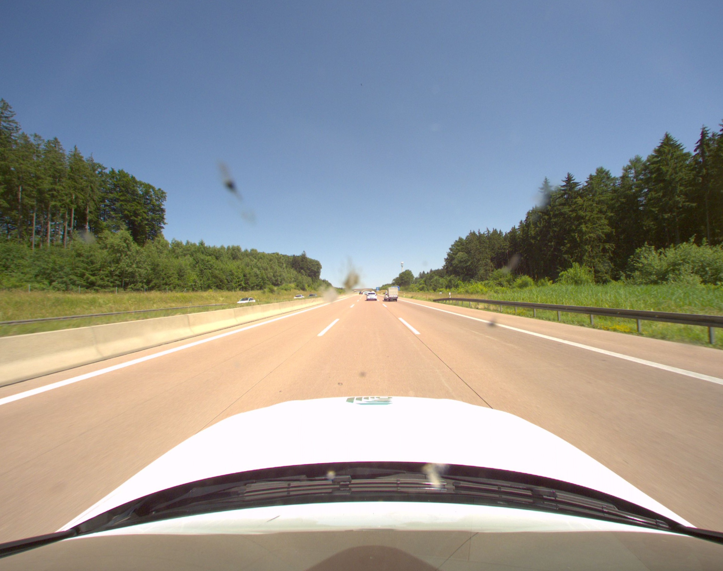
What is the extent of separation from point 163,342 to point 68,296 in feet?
112

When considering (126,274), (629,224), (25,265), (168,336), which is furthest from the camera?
(629,224)

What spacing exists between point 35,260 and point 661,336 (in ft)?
197

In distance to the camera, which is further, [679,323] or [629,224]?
[629,224]

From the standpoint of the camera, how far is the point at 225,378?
5084mm

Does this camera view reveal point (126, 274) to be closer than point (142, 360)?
No

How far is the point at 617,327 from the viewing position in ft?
32.7

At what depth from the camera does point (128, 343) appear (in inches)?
302

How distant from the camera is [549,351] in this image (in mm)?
6629

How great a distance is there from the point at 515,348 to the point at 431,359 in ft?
8.54

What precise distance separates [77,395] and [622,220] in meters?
82.1

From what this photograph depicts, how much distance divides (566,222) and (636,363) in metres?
74.1

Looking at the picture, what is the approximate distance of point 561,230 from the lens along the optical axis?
64.7 m

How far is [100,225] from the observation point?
254 ft

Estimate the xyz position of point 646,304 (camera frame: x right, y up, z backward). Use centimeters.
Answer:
(1114, -75, -1089)

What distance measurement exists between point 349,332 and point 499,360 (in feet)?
18.2

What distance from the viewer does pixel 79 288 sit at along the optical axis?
36871mm

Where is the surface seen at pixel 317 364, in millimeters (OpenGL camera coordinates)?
(-915, -1625, -5863)

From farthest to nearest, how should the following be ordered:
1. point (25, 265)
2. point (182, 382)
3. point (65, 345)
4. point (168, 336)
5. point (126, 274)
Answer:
point (126, 274) > point (25, 265) > point (168, 336) > point (65, 345) > point (182, 382)

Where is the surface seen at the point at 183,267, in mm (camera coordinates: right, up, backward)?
(-40001, 3799, -64206)

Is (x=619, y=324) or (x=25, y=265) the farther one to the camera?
(x=25, y=265)

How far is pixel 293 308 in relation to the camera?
24082 mm

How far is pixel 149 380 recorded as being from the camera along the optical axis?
507 cm
